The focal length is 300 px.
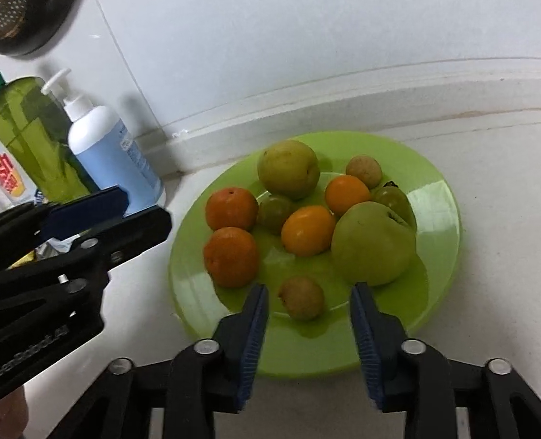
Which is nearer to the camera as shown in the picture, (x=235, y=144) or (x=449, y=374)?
(x=449, y=374)

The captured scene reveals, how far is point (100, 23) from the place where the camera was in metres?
0.23

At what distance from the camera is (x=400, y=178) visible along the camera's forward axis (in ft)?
0.71

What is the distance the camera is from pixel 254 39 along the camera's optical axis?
248mm

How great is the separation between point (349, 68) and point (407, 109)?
74mm

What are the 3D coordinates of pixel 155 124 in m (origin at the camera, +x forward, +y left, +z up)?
(0.328, 0.141, 0.112)

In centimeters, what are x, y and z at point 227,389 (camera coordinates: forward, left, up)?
(6.8, 1.2, -4.4)

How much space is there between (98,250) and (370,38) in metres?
0.28

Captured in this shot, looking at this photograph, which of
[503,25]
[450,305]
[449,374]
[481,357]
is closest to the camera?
[449,374]

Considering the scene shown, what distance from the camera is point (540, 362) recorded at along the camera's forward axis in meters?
0.10

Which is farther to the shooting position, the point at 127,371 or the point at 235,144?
the point at 235,144

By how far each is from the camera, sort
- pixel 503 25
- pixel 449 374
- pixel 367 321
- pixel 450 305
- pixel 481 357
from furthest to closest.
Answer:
pixel 503 25, pixel 450 305, pixel 481 357, pixel 367 321, pixel 449 374

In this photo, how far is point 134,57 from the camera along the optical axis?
26.3cm

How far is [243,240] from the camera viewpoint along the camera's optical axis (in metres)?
0.20

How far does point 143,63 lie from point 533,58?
439 millimetres

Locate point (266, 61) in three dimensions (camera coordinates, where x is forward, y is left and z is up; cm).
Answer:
(26.5, 0.8, 15.5)

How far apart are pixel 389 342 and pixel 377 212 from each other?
0.09m

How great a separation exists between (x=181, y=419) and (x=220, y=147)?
306mm

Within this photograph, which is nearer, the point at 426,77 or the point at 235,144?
the point at 426,77

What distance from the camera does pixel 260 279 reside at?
0.695 ft

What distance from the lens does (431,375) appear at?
61 mm

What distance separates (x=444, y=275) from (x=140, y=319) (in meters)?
0.23

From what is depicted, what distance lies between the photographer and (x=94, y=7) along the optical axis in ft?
0.70
